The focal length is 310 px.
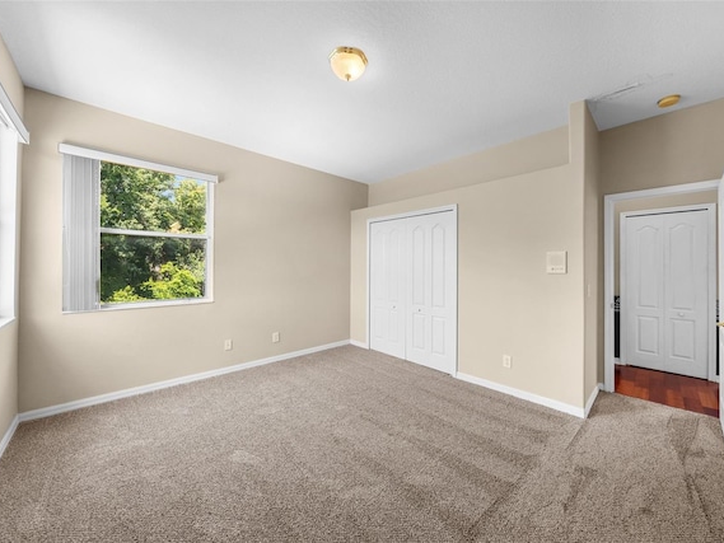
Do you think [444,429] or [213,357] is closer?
[444,429]

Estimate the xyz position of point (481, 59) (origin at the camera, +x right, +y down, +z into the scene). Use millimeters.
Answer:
(835, -1479, 2128)

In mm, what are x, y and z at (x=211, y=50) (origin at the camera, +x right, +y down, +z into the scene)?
(-1006, -1489, 2093)

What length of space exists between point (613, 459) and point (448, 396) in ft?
4.29

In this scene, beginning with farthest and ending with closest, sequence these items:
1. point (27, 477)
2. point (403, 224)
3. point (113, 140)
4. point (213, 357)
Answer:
point (403, 224) > point (213, 357) > point (113, 140) > point (27, 477)

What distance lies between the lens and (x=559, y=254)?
2.73 metres

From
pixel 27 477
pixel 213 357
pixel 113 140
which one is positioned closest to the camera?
pixel 27 477

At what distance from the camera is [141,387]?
10.2 ft

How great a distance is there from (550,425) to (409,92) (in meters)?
2.96

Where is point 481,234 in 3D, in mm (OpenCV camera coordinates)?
(1305, -402, 3324)

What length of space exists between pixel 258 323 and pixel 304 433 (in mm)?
1880

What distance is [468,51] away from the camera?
6.75ft

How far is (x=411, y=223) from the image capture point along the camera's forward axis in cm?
414

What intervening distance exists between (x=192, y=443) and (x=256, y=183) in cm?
289

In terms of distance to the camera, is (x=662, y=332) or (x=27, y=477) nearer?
(x=27, y=477)

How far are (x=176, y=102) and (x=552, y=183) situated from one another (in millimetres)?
3450

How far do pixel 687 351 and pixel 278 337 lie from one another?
5.01 meters

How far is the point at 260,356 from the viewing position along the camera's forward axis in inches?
156

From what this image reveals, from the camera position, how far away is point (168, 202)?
10.9 ft

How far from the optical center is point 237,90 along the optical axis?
2585mm

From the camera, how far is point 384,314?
4.51 m

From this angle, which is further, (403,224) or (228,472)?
(403,224)

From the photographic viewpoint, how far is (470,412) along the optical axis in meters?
2.70
